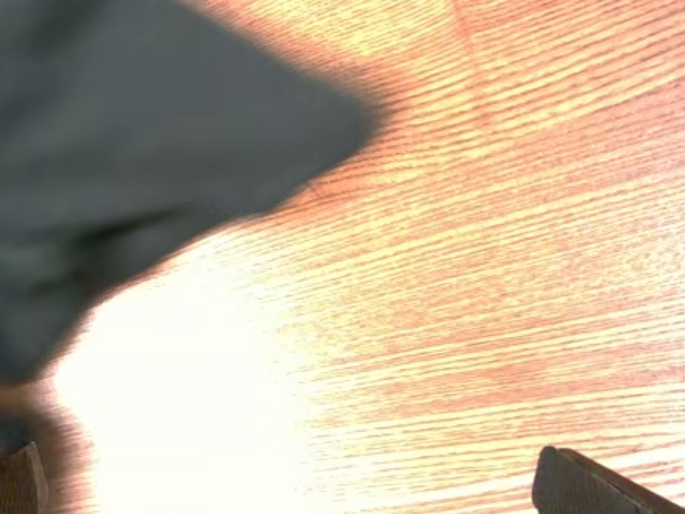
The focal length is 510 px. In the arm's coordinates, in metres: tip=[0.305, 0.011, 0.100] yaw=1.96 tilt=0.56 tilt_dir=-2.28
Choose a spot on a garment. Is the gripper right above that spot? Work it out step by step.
Garment: pixel (40, 134)
Spot straight below the gripper: (378, 388)
Offset right in the image: about -0.169 m
Offset up in the image: about 0.118 m
Image right, in the arm's axes = (cos(yaw), sin(yaw)) = (cos(1.96), sin(1.96)) = (-0.379, 0.925)
Image up, in the arm's axes = (-sin(yaw), cos(yaw)) = (-0.925, -0.379)
Move = offset right * image right + offset up * image up = -0.169 * (-0.379, 0.925) + 0.118 * (-0.925, -0.379) = (-0.045, -0.201) m
Goal = tip + move = (0.305, 0.011) + (-0.045, -0.201) = (0.260, -0.190) m
Distance to move = sqrt((-0.045)^2 + (-0.201)^2) = 0.206 m
Lined up (within 0.02 m)? 0.206 >= 0.02, so no
